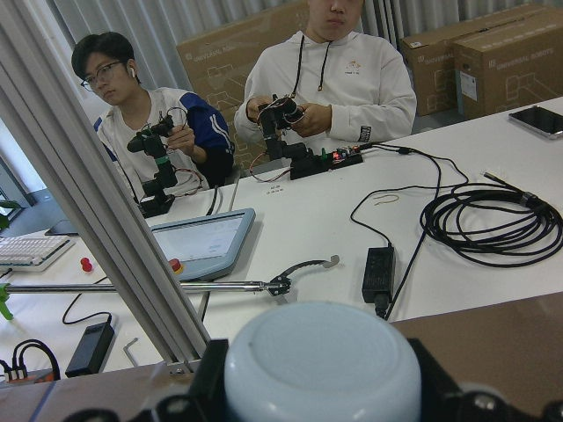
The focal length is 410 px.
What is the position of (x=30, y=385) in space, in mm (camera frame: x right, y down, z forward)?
(-385, 266, 618)

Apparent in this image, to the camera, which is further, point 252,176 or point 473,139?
point 252,176

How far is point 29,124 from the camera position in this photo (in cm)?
36.2

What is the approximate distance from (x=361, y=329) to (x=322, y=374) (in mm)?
25

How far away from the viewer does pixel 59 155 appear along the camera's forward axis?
377 mm

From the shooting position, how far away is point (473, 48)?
92.63 inches

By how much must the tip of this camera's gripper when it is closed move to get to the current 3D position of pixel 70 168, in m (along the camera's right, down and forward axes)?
(-0.212, -0.098, 0.224)

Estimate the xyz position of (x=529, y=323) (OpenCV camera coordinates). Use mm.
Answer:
(281, 129, 467)

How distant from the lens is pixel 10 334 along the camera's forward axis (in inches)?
34.31

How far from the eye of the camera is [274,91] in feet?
4.554

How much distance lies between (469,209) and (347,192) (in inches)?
10.96

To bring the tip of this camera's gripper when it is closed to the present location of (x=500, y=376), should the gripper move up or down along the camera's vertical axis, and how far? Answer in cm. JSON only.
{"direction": "down", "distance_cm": 11.6}

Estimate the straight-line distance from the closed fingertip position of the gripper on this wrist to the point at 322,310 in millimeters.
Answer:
31

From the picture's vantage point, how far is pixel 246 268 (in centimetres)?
83.1

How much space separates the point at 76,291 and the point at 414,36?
9.510 ft

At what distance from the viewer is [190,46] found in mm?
2609

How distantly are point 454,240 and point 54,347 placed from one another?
0.776m

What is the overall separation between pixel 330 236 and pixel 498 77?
80.64 inches

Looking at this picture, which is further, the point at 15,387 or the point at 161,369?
the point at 15,387

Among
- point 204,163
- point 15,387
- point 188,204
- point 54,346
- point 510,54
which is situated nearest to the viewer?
point 15,387

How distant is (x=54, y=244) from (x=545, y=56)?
102.45 inches

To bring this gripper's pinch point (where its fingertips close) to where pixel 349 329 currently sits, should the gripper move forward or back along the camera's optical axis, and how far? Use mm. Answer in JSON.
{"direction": "back", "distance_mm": 29}

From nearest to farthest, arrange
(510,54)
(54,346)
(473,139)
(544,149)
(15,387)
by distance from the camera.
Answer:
(15,387), (54,346), (544,149), (473,139), (510,54)

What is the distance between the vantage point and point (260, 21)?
8.470 feet

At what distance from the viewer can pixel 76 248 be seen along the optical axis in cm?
111.2

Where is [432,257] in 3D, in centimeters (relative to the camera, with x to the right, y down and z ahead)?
(25.8, 8.0, 70.8)
